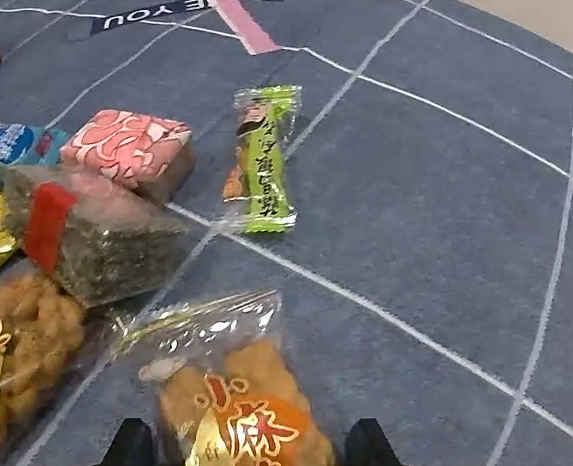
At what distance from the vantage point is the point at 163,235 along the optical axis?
13.7cm

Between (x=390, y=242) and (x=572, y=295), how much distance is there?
0.081 metres

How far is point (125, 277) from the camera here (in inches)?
5.17

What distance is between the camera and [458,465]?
115mm

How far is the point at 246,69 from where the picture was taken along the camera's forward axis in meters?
0.232

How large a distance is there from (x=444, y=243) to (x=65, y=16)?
0.331 m

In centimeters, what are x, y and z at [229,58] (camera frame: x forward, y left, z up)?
(24.0, 3.0, 10.1)

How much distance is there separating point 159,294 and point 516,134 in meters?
0.191

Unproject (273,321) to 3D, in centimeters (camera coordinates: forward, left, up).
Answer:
(14.1, 0.4, -2.8)

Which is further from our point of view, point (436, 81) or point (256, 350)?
point (436, 81)

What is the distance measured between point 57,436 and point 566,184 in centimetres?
24.2

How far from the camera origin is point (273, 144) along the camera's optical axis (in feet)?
0.569

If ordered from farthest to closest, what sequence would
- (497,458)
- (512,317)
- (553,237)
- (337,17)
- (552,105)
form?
1. (337,17)
2. (552,105)
3. (553,237)
4. (512,317)
5. (497,458)

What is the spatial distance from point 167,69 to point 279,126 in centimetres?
9.6

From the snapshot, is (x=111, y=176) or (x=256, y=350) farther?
(x=111, y=176)

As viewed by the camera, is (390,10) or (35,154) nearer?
(35,154)

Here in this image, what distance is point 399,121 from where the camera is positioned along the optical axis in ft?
0.681

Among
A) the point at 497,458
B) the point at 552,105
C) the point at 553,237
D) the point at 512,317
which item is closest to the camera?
the point at 497,458

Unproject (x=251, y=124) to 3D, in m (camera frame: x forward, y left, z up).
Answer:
(0.179, 0.014, 0.045)

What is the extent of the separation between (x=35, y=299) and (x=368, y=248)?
118mm

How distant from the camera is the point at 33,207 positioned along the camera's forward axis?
5.03 inches

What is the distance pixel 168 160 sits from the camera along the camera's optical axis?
0.535 feet

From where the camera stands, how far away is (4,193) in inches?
5.38
